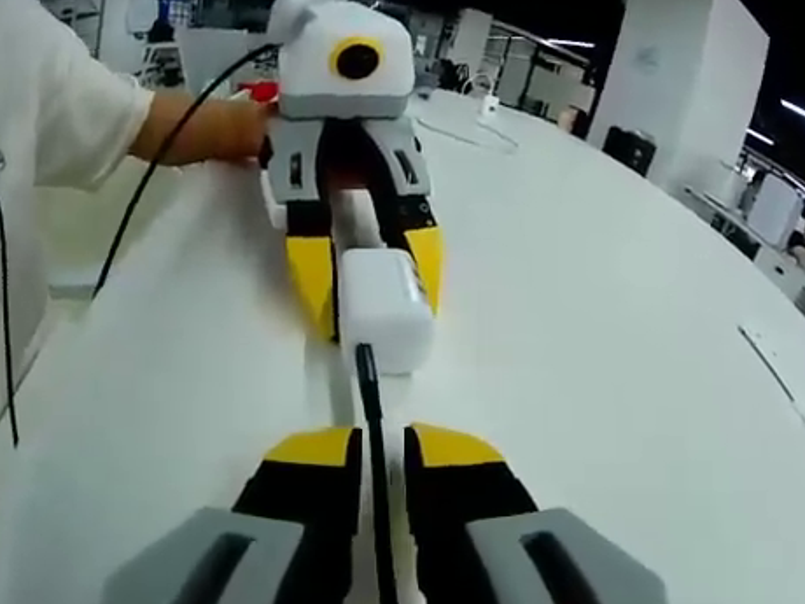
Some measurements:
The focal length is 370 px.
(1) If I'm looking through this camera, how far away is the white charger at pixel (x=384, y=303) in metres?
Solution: around 0.144 m
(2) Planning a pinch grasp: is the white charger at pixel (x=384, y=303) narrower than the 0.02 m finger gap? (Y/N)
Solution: N
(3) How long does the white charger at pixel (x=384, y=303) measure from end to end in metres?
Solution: around 0.055 m
